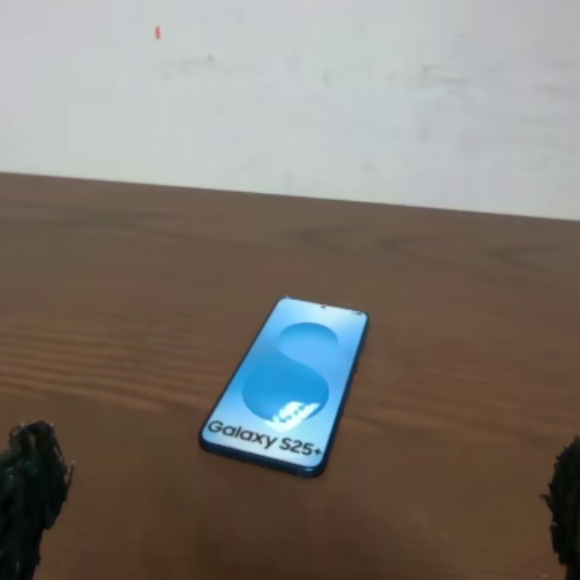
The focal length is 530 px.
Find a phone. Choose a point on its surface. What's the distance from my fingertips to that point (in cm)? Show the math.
Where the fingertips would meet: at (301, 475), depth ≈ 9.5 cm
Phone: at (273, 421), depth ≈ 30.9 cm
Ahead = object depth − fingertip depth = 30.9 − 9.5 = 21.4 cm
Right of the fingertips ≈ -1.9 cm
Down from the fingertips ≈ 4.3 cm
Distance = √(ahead² + right² + down²) = √(21.4² + (-1.9)² + 4.3²) = 21.9 cm
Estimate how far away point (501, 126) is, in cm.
55.2
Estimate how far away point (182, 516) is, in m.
0.263
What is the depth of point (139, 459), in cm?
29.0
